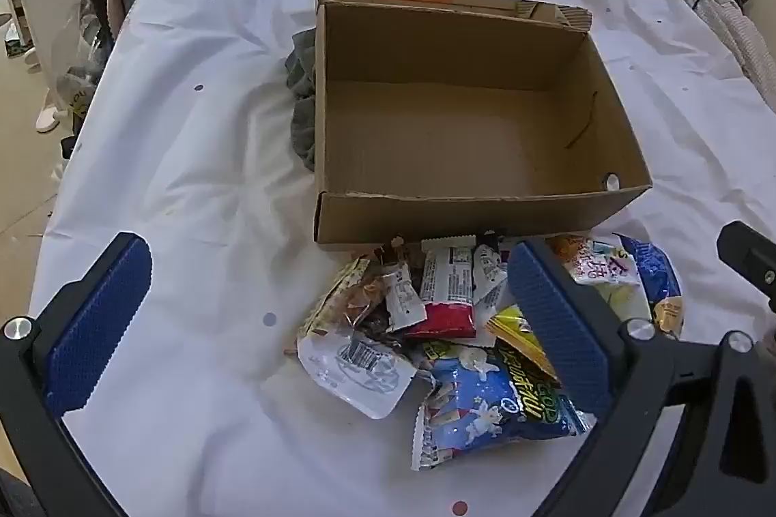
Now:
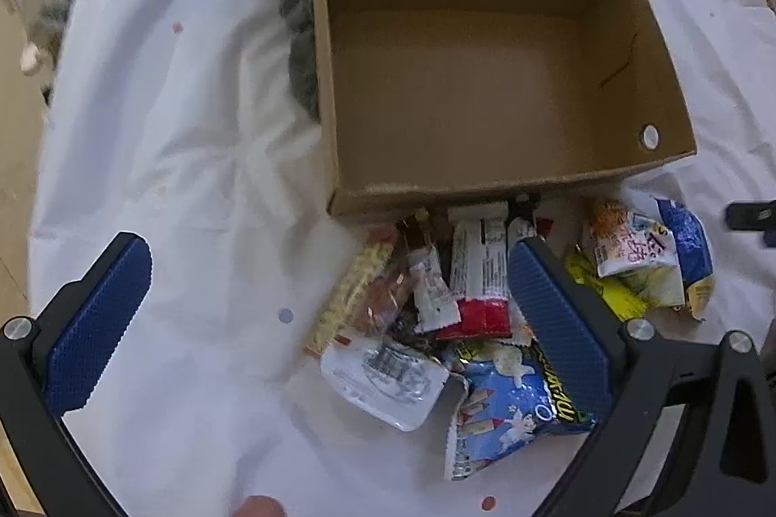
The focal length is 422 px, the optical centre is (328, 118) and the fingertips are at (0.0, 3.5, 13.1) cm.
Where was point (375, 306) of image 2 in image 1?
[350, 307]
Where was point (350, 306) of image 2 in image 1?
[328, 307]
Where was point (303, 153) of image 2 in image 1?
[297, 192]
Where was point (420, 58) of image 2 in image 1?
[403, 121]
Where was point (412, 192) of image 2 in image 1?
[391, 207]
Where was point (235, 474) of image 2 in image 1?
[203, 452]
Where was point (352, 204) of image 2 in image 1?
[336, 226]
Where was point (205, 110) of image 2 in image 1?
[215, 154]
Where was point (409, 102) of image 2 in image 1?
[392, 156]
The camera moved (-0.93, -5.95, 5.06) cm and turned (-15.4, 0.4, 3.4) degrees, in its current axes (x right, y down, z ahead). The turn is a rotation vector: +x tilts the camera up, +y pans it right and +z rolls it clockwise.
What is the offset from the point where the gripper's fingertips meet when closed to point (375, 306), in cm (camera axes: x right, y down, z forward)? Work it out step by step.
In image 1: (350, 307)
Lens distortion: small
Without the rotation = (350, 307) rotated by (15.4, -0.4, -3.4) degrees = (353, 181)
Disparity in y = 181 − 306 = -125 px
Pixels from centre = 181 − 118 = 63 px
Depth = (focal length × move down − pixels from centre × move ahead) ÷ disparity = (422 × (-5.95) − 63 × 5.06) ÷ (-125) = (-2510.9 − 318.78) ÷ (-125) = -2829.68 ÷ (-125) = 22.6 cm
Right of the camera ≈ 2.8 cm
Down from the camera ≈ 10.9 cm
From the fingertips = (right, down, depth) − fingertips = (2.8, 10.9, 22.6) − (0.0, 3.5, 13.1) = (2.8, 7.4, 9.5) cm
Is that point where the fingertips would close? no
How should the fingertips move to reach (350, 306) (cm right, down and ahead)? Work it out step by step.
In image 1: (328, 307)
Lens distortion: small
Without the rotation = (328, 307) rotated by (15.4, -0.4, -3.4) degrees = (332, 183)
Disparity in y = 183 − 306 = -123 px
Pixels from centre = 183 − 118 = 65 px
Depth = (focal length × move down − pixels from centre × move ahead) ÷ disparity = (422 × (-5.95) − 65 × 5.06) ÷ (-123) = (-2510.9 − 328.9) ÷ (-123) = -2839.8 ÷ (-123) = 23.1 cm
Right of the camera ≈ 1.3 cm
Down from the camera ≈ 11.1 cm
From the fingertips = (right, down, depth) − fingertips = (1.3, 11.1, 23.1) − (0.0, 3.5, 13.1) = (1.3, 7.6, 10.0) cm
Is that point where the fingertips would close? no
